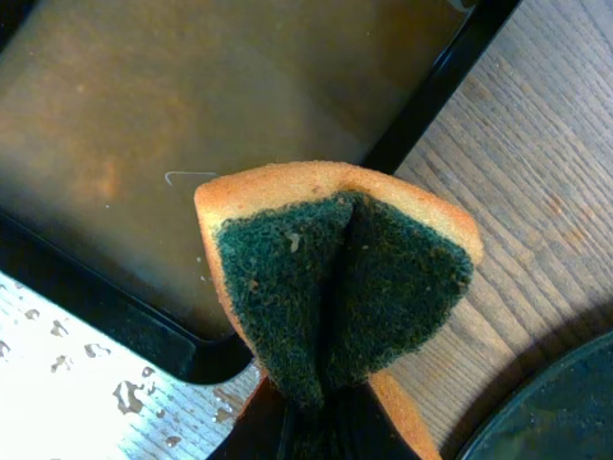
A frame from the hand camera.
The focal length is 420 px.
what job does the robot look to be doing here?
cleaning a tray

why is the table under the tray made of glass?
It isn't glass; the surface has a wood-grain look.

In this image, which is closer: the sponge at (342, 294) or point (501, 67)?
The sponge at (342, 294).

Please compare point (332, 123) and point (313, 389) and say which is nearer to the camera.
Point (313, 389).

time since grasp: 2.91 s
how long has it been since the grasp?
It has been 2.91 s since the grasp.

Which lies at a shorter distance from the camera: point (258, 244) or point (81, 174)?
Point (258, 244).

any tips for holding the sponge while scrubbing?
Grip it firmly enough that it doesn't slip, and keep the scouring side against the surface being cleaned.

